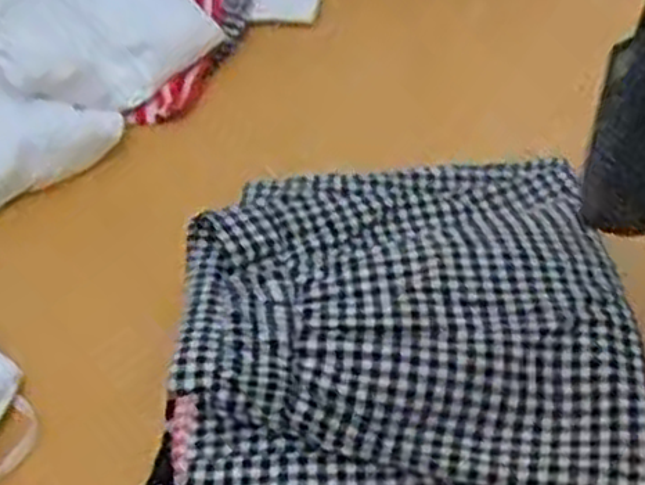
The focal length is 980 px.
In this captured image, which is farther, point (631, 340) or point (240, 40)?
point (240, 40)

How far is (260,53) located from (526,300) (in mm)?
486

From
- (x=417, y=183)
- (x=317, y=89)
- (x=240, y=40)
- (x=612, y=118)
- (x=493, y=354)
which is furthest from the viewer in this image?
(x=317, y=89)

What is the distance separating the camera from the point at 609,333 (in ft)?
1.546

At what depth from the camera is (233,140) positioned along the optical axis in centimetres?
89.0

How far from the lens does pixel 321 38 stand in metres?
0.964

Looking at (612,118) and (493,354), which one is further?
(493,354)

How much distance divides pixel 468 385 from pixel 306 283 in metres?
0.099

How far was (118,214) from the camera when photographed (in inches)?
31.84

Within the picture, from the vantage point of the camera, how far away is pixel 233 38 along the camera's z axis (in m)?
0.858

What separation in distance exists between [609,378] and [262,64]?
1.751ft

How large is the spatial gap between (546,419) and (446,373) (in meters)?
0.052

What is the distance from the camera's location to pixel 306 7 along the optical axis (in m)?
0.937

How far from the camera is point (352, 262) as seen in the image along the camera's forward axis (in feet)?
1.659

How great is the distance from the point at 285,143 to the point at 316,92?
0.207ft

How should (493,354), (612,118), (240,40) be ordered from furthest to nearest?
(240,40) → (493,354) → (612,118)

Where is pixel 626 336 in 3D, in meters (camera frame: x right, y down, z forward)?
(0.149, 0.046, 0.472)

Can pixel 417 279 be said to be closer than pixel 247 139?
Yes

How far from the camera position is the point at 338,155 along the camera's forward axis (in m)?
1.021

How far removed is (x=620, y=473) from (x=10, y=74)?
1.732ft

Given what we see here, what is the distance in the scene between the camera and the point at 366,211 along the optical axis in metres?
0.557

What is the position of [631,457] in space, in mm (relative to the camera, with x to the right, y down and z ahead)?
(138, 96, 430)

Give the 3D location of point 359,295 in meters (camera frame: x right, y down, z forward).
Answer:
(0.018, 0.026, 0.485)
